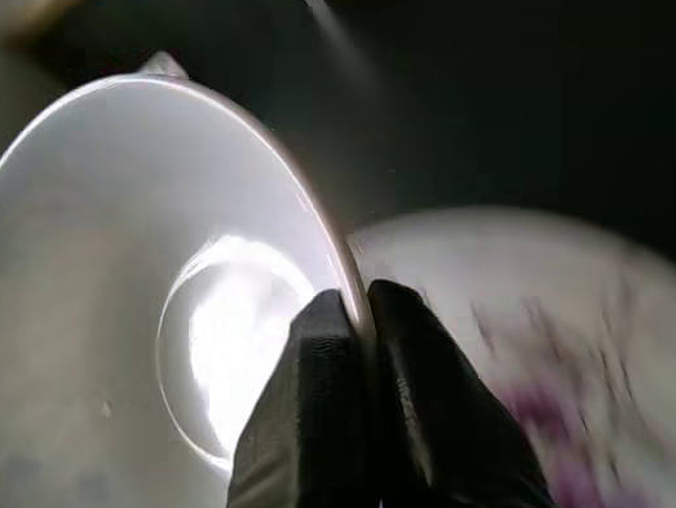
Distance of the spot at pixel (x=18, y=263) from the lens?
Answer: 150 mm
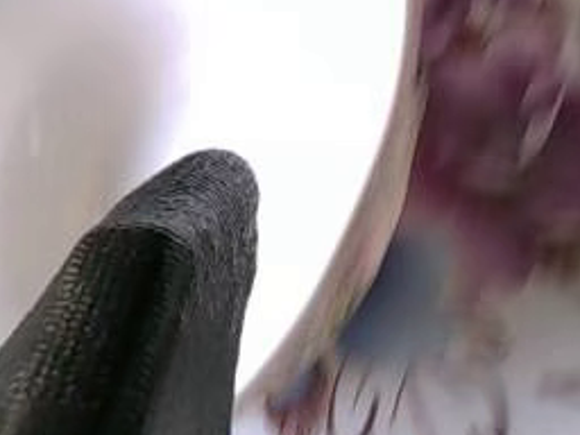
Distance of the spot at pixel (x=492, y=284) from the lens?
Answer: 158 mm
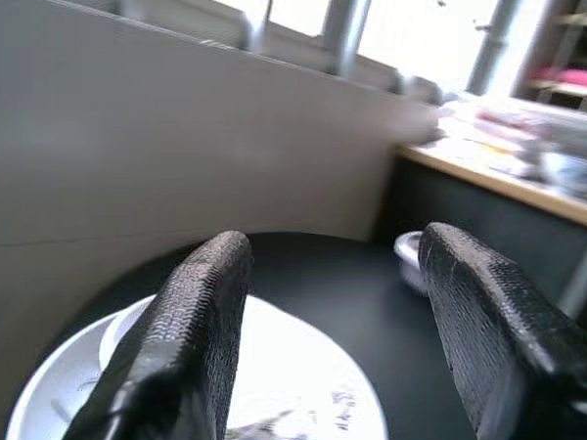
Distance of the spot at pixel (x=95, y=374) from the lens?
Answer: 271 mm
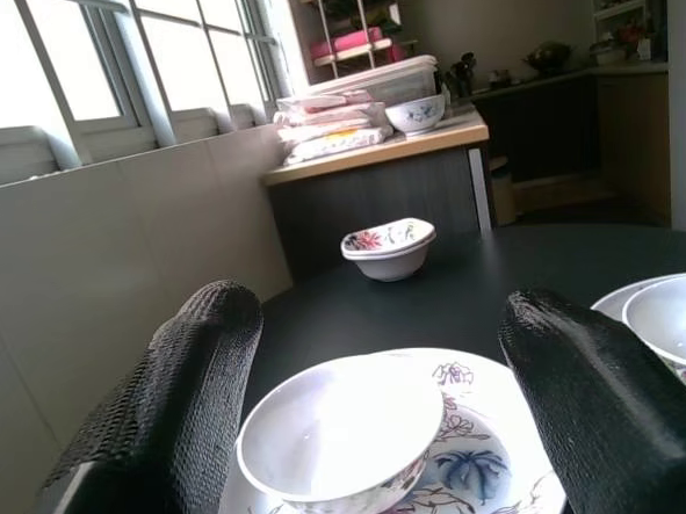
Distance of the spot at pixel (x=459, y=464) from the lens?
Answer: 291 mm
